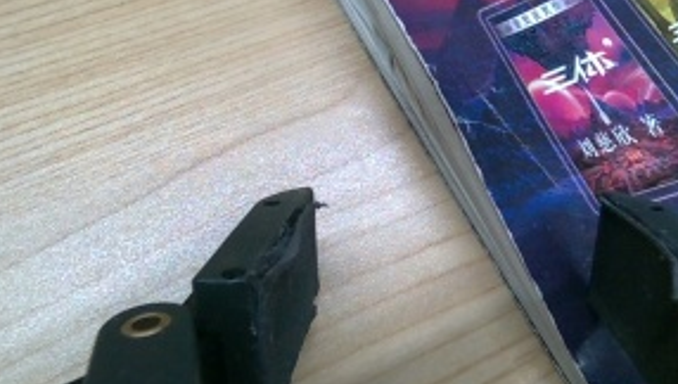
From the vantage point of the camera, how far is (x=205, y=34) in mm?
131

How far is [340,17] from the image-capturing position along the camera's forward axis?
0.135m

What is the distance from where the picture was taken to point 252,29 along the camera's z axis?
0.132 m

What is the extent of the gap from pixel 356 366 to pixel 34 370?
0.058 m

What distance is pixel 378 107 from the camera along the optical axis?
125 mm

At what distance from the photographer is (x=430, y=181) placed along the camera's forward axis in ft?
0.386

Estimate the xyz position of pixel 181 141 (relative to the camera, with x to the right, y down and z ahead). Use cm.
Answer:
(-3.4, -1.1, 11.9)

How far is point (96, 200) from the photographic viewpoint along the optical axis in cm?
11.3

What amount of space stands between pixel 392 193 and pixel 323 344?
0.119 feet

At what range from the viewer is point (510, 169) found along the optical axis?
115 mm

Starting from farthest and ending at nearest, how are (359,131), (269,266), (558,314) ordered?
1. (359,131)
2. (558,314)
3. (269,266)

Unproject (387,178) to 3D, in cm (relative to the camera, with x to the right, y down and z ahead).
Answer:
(1.1, -0.3, 11.7)

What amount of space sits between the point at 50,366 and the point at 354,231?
0.203 feet

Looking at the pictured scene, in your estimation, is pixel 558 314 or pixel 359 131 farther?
pixel 359 131

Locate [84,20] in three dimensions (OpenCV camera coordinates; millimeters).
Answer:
(-60, -41, 130)

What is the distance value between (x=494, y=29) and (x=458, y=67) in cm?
1.6

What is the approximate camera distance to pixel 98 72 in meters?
0.125

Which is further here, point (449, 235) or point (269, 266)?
point (449, 235)

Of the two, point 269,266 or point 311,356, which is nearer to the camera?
point 269,266

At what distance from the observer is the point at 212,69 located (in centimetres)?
12.7

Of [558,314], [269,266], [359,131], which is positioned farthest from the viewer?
[359,131]

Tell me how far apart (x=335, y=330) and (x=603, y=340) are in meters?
0.053

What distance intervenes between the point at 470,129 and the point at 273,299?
0.226 ft
